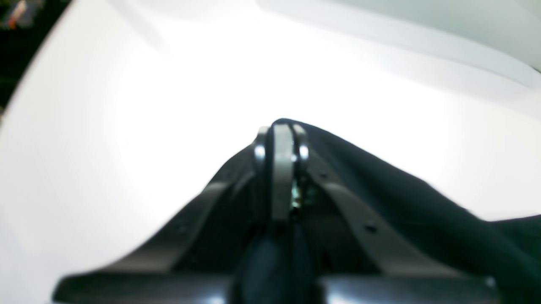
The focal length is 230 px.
Q: Order the point at (x=514, y=217) and the point at (x=69, y=261) by distance to the camera: which is closest?
A: the point at (x=69, y=261)
Q: Based on this photo, what's the distance between the point at (x=146, y=46) and the point at (x=71, y=227) in mm?
A: approx. 267 mm
Q: Compute the depth of the point at (x=146, y=46) in camera coordinates. [mm]
A: approx. 349 mm
Q: Which object lies further away from the lens, the point at (x=135, y=67) or the point at (x=71, y=227)?
A: the point at (x=135, y=67)
Q: Estimate how far the point at (x=176, y=101) lies from the point at (x=69, y=261) in the physical scene. [mm]
A: approx. 220 mm
Q: Tell me the distance between the camera and the point at (x=176, y=101). [mm]
A: approx. 320 mm
Q: Along the viewing direction, how far away is the point at (x=167, y=169) in mm?
A: approx. 284 mm
